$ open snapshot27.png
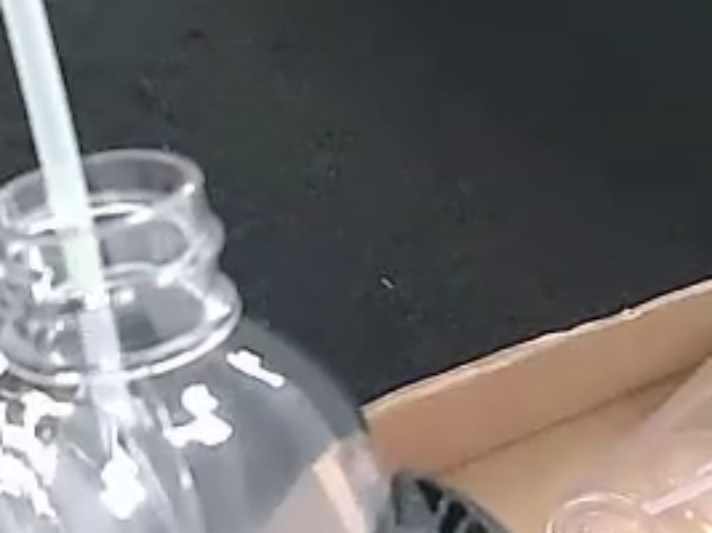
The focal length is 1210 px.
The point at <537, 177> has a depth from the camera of thirty-four centimetres.
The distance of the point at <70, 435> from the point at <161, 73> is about twenty-one centimetres.
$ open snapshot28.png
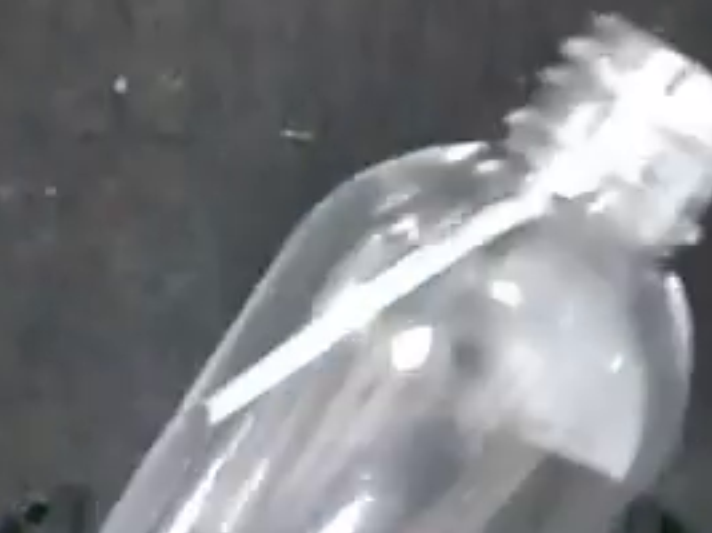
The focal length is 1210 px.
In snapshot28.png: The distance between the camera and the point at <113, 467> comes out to fourteen centimetres.
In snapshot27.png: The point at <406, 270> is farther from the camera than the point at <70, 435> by nineteen centimetres.
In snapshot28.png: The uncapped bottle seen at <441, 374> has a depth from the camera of twelve centimetres.
